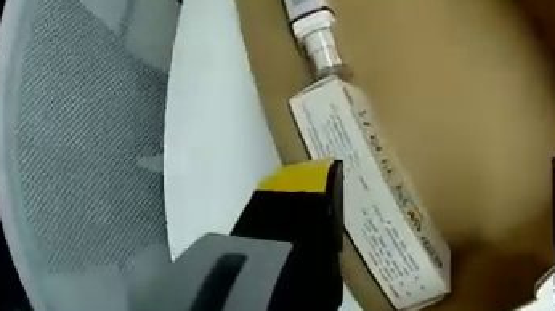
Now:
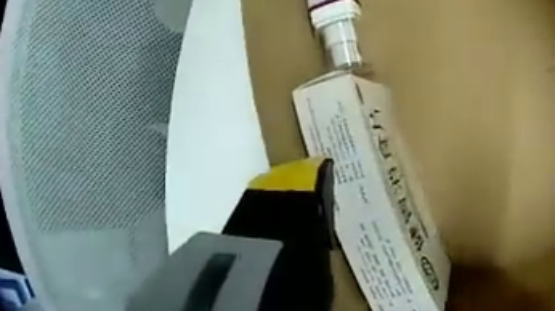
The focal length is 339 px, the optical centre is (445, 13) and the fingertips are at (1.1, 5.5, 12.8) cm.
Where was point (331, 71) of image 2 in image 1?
[320, 77]
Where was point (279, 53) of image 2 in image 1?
[271, 60]
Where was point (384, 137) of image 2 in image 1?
[372, 132]
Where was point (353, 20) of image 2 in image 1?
[331, 27]
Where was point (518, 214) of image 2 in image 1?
[499, 192]
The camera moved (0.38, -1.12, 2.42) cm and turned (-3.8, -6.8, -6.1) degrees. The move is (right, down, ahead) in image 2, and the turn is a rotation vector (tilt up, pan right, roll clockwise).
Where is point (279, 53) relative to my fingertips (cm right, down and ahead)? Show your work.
Same point in image 1: (271, 60)
Lens distortion: too large to triangulate
Depth ~ 13.6 cm
Right of the camera ~ -7.3 cm
Down from the camera ~ 1.8 cm
Offset = (right, down, depth) - fingertips = (-7.3, 1.8, 13.6) - (1.1, 5.5, 12.8) = (-8.4, -3.7, 0.8) cm
Between the fingers? no
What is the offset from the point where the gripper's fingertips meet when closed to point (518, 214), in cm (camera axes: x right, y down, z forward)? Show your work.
Same point in image 1: (499, 192)
Lens distortion: too large to triangulate
Depth ~ 16.0 cm
Right of the camera ~ 4.0 cm
Down from the camera ~ 11.1 cm
Offset = (right, down, depth) - fingertips = (4.0, 11.1, 16.0) - (1.1, 5.5, 12.8) = (2.9, 5.6, 3.2) cm
Between the fingers? no
